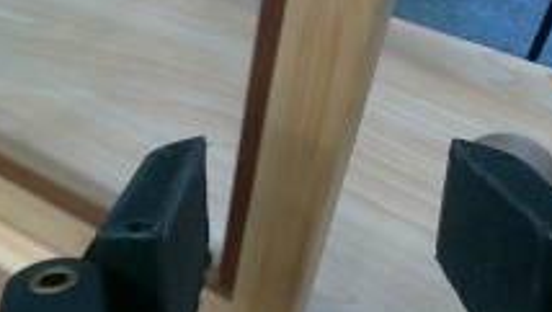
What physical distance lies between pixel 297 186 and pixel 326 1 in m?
0.04

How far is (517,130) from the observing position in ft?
0.99

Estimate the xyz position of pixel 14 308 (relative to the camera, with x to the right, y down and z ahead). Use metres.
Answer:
(-0.030, 0.017, 0.063)

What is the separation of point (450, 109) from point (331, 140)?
208 mm

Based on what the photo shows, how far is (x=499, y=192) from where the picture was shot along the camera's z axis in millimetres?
85

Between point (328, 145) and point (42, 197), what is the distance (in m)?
0.10

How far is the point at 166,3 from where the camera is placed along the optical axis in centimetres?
34.8

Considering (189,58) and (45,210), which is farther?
(189,58)

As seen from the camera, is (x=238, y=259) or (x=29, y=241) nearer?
(x=238, y=259)

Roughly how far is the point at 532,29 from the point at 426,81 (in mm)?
1075

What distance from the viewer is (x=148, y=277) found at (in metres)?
0.07

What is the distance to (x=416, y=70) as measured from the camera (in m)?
0.33

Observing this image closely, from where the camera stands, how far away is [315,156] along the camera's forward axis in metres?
0.13

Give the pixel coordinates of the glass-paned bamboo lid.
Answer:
[344,45]

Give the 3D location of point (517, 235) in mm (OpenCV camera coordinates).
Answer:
(34, 11, 79)

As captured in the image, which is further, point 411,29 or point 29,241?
point 411,29

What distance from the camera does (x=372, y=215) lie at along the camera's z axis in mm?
272

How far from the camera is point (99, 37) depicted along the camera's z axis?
0.34 meters
